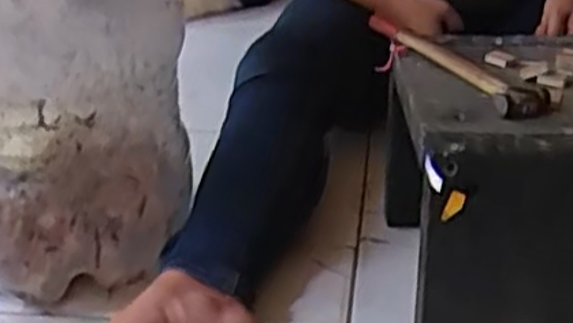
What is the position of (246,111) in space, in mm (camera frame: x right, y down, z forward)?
(-43, -56, 1011)

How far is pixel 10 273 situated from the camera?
0.82 m

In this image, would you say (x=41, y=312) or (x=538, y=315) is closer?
(x=538, y=315)

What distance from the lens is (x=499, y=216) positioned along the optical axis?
687 mm

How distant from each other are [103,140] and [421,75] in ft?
0.93

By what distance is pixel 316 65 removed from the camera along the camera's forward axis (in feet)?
3.51

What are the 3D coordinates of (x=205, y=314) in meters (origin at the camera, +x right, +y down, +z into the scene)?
(-0.063, 0.121, 0.740)

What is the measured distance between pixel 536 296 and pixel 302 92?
41.4 cm

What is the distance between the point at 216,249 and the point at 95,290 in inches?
4.66

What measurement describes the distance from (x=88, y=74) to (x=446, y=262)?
1.059 feet

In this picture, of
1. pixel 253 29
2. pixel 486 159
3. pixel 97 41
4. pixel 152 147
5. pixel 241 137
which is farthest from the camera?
pixel 253 29

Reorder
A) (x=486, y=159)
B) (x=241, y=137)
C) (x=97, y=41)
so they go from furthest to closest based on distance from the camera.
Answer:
(x=241, y=137) → (x=97, y=41) → (x=486, y=159)

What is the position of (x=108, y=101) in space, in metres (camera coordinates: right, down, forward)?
(-0.148, -0.050, 0.773)

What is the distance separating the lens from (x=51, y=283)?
32.57 inches

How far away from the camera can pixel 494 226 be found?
2.265ft

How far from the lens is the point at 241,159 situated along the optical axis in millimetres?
974

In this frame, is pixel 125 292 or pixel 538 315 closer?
pixel 538 315

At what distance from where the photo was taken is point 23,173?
0.78 metres

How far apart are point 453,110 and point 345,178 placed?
0.935 ft

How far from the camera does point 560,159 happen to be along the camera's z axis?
675mm

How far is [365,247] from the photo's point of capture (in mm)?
917

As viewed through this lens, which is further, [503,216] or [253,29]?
[253,29]

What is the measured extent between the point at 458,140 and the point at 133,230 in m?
0.33
